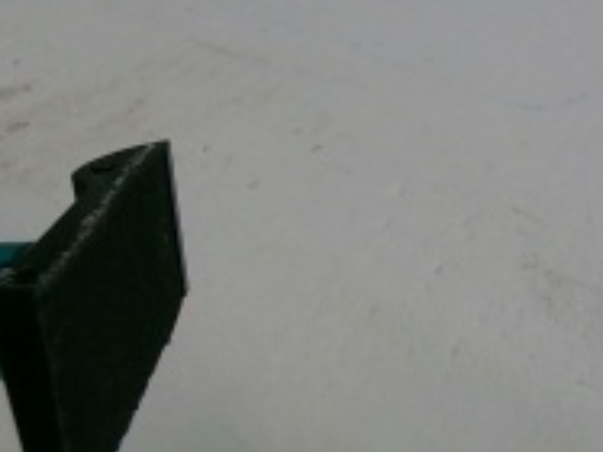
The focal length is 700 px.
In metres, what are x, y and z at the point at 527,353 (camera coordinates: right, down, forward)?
(0.068, 0.038, 0.205)

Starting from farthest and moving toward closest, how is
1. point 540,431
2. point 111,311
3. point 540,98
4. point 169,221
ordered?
point 540,98
point 540,431
point 169,221
point 111,311

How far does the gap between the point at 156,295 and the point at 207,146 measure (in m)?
0.19

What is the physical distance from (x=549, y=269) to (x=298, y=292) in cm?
8.4

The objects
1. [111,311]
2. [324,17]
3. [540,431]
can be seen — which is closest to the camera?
[111,311]

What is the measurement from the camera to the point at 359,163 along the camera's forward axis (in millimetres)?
277

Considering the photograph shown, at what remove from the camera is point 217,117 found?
305mm

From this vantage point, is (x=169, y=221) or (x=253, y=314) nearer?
(x=169, y=221)

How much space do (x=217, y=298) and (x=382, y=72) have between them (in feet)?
0.50

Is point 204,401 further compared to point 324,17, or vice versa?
point 324,17

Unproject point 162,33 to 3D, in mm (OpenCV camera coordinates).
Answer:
(-69, -97, 364)

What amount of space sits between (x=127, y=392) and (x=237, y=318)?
0.426 feet

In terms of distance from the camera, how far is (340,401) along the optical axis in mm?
197

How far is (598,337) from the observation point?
20.7 cm

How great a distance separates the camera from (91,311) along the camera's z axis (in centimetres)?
8.4

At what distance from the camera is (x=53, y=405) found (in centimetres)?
7.6

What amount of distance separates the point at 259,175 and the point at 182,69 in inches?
3.64

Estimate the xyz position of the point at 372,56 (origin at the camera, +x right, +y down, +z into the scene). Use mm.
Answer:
(35, -82, 339)

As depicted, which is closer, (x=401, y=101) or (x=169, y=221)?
(x=169, y=221)

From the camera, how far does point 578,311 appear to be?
215 mm

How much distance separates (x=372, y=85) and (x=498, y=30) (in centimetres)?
8.5

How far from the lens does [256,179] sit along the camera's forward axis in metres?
0.27

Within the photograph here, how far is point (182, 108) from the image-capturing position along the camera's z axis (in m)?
0.31
